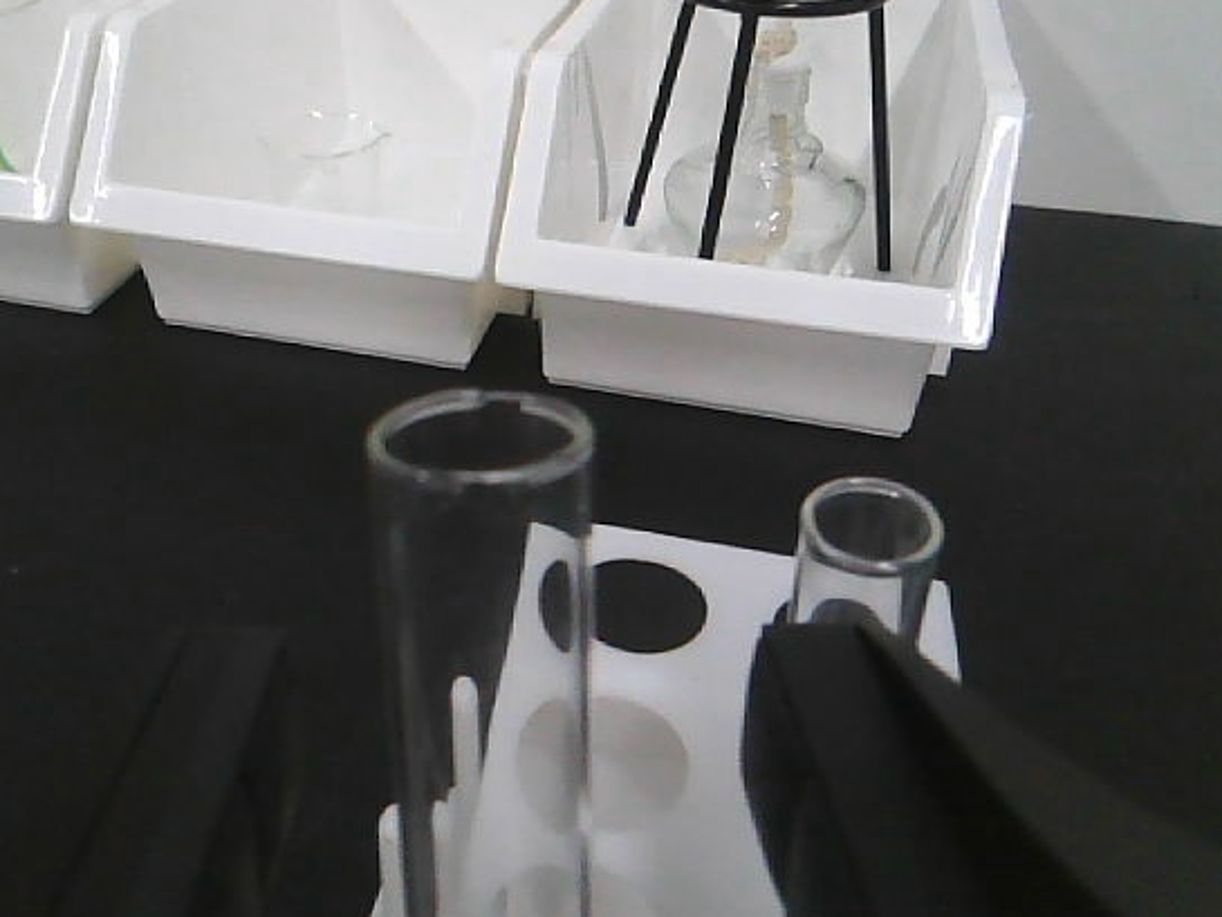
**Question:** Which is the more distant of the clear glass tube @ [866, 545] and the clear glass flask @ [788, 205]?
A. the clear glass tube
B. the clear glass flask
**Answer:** B

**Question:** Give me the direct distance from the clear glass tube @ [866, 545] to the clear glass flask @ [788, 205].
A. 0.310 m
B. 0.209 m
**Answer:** A

